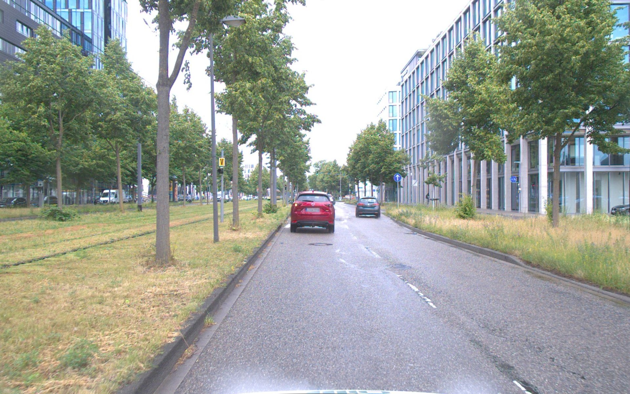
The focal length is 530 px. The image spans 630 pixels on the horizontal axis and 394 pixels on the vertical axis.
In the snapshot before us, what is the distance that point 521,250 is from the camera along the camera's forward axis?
42.3 feet

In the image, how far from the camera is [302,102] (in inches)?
1171

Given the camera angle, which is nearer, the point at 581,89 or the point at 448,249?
the point at 448,249

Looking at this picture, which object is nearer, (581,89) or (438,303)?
(438,303)

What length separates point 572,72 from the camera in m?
19.8

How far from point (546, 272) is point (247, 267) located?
6.08 meters

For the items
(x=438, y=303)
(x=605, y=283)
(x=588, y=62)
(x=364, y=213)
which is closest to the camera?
(x=438, y=303)

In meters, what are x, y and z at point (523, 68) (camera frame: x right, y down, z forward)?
(6.87, -4.02, 17.86)

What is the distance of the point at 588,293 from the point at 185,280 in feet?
22.9

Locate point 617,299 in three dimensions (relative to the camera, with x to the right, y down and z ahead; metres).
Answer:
(4.81, 1.62, 8.56)

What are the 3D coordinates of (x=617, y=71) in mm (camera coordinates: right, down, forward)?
(10243, -4029, 18253)

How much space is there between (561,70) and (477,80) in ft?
38.4

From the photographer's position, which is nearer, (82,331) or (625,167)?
(82,331)

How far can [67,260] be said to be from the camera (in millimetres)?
11693

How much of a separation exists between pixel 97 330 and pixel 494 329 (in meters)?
4.38

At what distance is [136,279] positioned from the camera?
28.5ft

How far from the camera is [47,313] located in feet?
20.8

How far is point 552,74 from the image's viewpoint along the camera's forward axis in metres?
17.5

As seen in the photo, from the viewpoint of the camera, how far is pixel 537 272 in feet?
36.0

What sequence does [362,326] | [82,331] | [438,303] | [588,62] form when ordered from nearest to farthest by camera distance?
[82,331]
[362,326]
[438,303]
[588,62]

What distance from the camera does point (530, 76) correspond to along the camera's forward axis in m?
18.6

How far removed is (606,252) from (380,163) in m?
56.3

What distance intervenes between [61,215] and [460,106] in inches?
889
